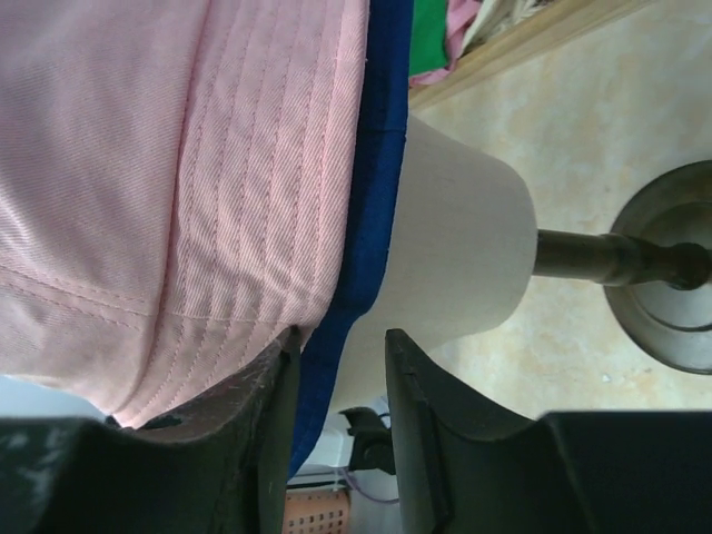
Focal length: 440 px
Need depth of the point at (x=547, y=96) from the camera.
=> Roughly 48.5 centimetres from the viewpoint.
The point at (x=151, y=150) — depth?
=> Roughly 12.7 centimetres from the viewpoint.
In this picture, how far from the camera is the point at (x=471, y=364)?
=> Maybe 60.2 centimetres.
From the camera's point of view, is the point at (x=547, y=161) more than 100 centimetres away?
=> no
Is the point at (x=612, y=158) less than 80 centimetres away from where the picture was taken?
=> yes
